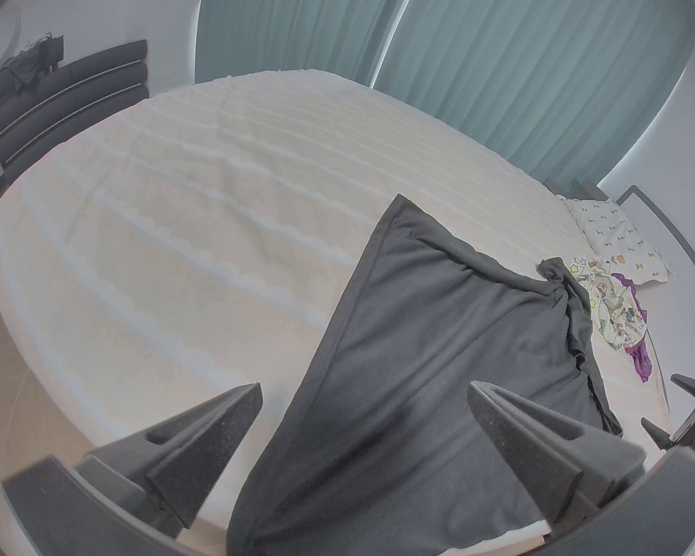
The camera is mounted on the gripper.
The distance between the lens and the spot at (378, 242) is 0.259 m.
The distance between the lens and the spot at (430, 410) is 0.162 m.
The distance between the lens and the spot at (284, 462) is 0.116 m.
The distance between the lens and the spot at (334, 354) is 0.172 m.
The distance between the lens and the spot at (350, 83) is 0.880 m.
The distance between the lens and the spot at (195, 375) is 0.137 m.
